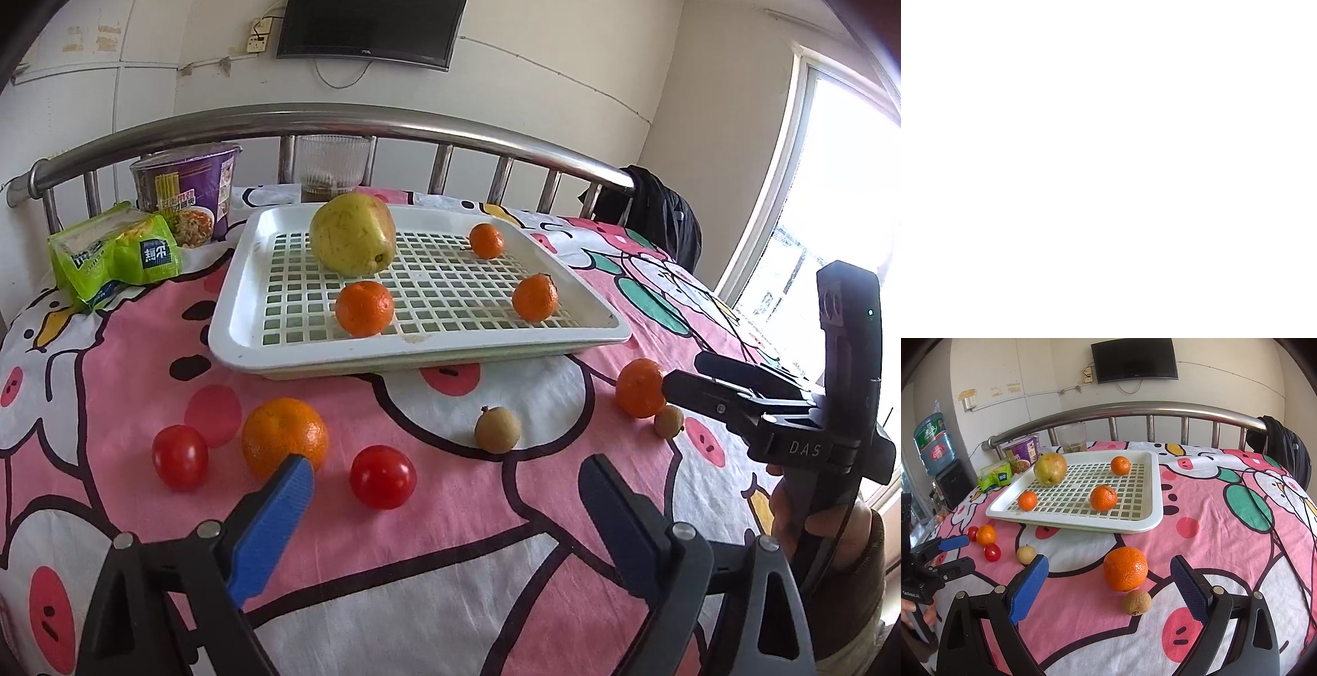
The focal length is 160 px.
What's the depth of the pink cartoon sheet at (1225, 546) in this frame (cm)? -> 16.6
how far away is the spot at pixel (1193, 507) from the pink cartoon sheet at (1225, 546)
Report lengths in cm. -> 8.7
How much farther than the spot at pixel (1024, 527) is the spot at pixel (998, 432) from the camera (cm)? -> 56.9
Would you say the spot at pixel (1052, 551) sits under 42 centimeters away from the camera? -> yes
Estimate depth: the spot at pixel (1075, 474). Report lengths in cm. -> 35.2
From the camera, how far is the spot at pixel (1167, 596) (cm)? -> 13.8
